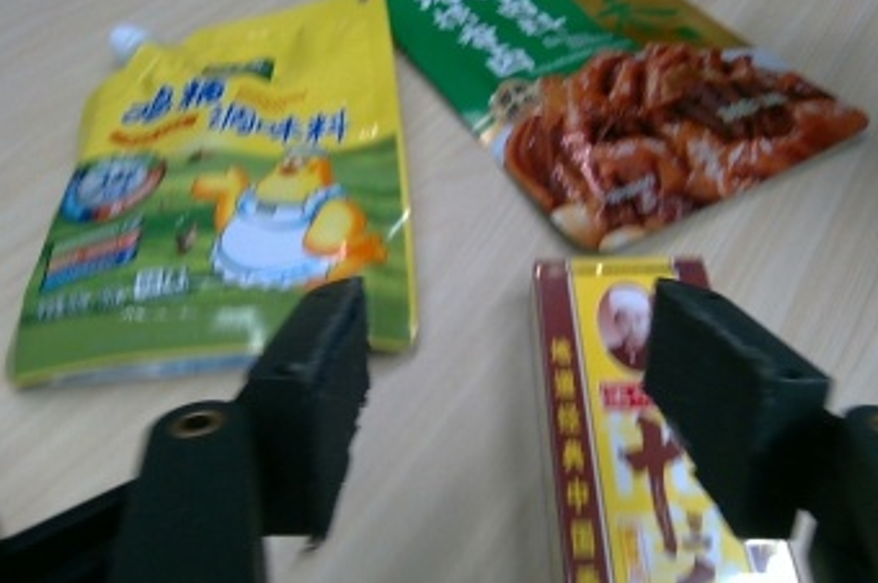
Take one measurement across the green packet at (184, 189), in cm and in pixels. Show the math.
Real size ≈ 13.2 cm
Opposite edges: (60, 204), (404, 165)
Apparent size = sqrt((404 - 60)^2 + (204 - 165)^2) = 346 px
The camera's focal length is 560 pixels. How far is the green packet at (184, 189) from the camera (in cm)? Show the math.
Depth = focal length * real size / apparent size = 560 * 13.2 / 346 = 21.4 cm
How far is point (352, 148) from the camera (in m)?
0.24
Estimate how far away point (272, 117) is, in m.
0.25
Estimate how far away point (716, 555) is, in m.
0.14
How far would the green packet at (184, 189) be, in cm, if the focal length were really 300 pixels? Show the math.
Depth = focal length * real size / apparent size = 300 * 13.2 / 346 = 11.4 cm
